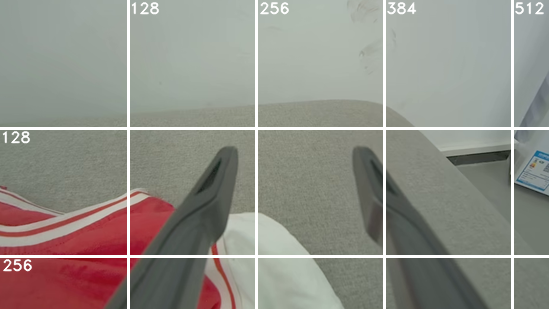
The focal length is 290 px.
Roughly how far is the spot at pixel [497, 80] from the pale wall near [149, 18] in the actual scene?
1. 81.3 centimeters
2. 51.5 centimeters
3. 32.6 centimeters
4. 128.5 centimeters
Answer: 1
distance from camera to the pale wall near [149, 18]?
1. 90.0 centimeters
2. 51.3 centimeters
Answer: 2
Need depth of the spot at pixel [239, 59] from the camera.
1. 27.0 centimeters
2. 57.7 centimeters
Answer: 2
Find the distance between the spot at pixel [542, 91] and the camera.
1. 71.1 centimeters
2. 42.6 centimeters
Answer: 1
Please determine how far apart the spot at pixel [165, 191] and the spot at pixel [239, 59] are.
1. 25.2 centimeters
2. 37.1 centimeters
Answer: 2
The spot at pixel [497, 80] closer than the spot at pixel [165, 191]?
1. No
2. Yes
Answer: 1
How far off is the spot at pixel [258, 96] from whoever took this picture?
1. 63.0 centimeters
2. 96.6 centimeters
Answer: 1
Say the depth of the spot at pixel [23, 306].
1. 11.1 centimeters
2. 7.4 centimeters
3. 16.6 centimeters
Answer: 3
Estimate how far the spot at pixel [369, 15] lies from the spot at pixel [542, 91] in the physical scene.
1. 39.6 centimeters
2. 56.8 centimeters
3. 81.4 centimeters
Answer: 2
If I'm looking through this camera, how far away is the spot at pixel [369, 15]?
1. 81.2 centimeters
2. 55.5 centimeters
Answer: 2
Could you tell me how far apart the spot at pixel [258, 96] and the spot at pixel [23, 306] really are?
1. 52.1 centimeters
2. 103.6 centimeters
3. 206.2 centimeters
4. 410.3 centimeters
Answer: 1
